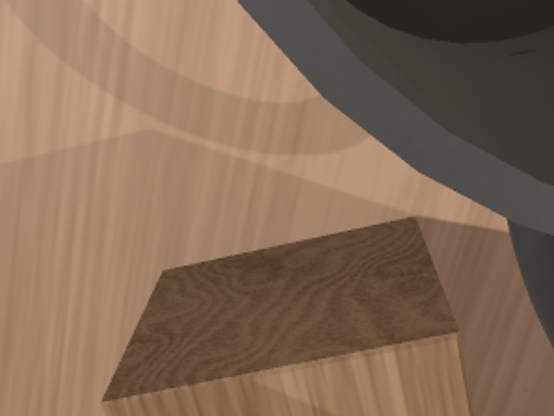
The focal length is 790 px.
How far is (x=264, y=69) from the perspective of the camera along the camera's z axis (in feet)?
0.515

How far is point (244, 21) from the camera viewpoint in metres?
0.154

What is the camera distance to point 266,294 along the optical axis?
0.143 metres

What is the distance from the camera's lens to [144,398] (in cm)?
11.8

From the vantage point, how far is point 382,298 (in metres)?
0.130

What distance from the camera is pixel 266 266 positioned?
0.515 feet

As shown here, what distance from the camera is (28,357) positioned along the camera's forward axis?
7.04 inches
